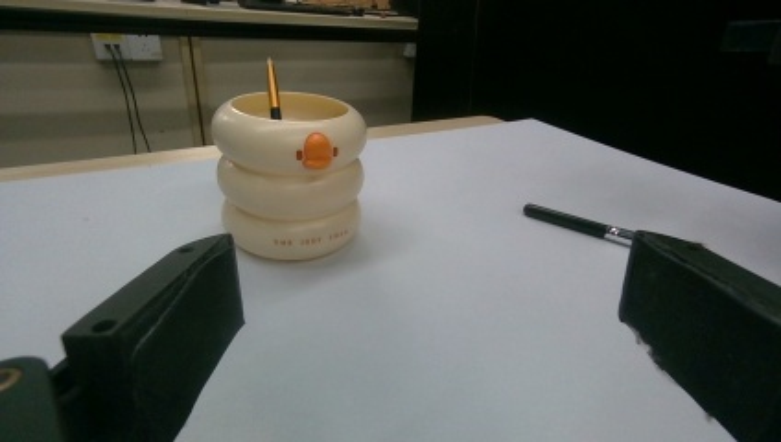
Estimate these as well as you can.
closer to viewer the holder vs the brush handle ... The holder
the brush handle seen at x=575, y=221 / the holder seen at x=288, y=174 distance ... 26.0 cm
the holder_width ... 9.7 cm
